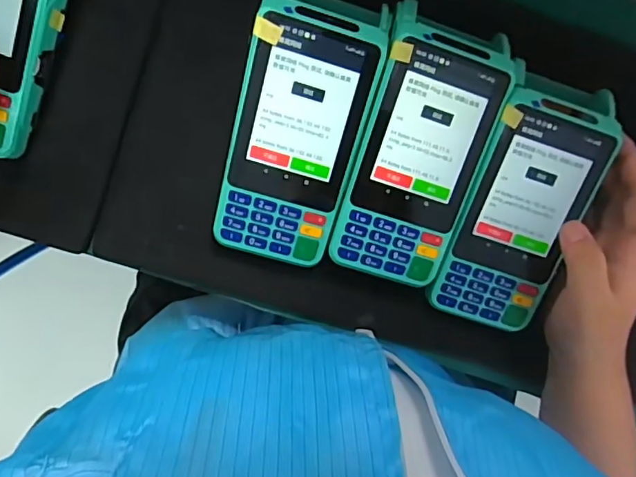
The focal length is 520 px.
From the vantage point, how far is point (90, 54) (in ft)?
1.130

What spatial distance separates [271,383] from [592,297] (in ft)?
0.643

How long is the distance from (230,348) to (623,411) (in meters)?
0.271

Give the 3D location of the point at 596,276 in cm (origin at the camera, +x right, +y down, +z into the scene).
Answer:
(16.0, 2.2, 28.9)

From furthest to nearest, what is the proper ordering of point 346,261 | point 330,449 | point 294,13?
point 346,261 > point 294,13 > point 330,449

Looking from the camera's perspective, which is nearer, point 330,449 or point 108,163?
point 330,449

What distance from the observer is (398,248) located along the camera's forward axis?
1.070 feet

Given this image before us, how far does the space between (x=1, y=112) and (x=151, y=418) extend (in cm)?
21.5

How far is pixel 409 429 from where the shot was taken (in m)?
0.229

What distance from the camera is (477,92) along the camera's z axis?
0.999ft

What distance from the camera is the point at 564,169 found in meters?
0.316

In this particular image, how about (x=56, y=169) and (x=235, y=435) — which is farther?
(x=56, y=169)

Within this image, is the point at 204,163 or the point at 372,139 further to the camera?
the point at 204,163

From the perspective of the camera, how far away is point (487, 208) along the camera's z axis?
32.5 cm

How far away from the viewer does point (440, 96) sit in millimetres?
305

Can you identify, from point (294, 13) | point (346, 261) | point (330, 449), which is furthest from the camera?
point (346, 261)

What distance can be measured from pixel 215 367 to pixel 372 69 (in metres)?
0.186

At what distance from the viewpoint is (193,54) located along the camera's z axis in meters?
0.349

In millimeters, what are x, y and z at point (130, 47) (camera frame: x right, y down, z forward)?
(-122, -124, 348)

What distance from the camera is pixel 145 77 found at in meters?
0.350

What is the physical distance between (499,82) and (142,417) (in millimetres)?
258

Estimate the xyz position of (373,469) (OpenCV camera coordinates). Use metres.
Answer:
(0.021, 0.086, 0.187)

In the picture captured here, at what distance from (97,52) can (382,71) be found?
186 mm
